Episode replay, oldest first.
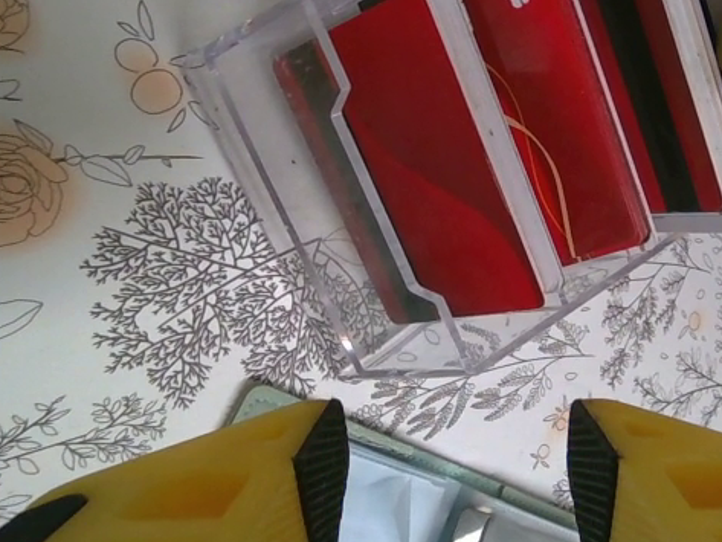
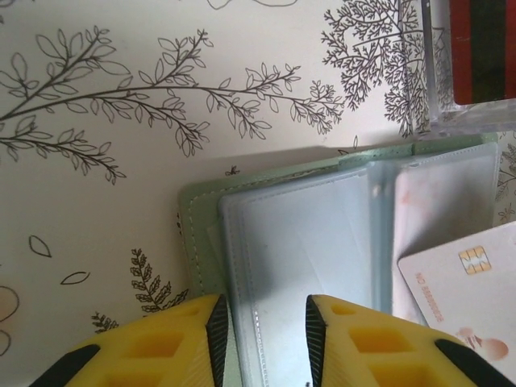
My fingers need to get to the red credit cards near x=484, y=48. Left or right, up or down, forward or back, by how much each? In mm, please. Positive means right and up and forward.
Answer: (+90, +70, +72)
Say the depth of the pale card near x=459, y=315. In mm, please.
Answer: 131
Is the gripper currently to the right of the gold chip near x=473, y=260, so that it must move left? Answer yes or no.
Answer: No.
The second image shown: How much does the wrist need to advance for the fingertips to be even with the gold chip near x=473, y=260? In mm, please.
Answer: 30
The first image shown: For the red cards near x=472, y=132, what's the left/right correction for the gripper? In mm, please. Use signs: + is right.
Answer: +4
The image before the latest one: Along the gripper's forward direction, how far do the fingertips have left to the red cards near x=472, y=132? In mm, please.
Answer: 68
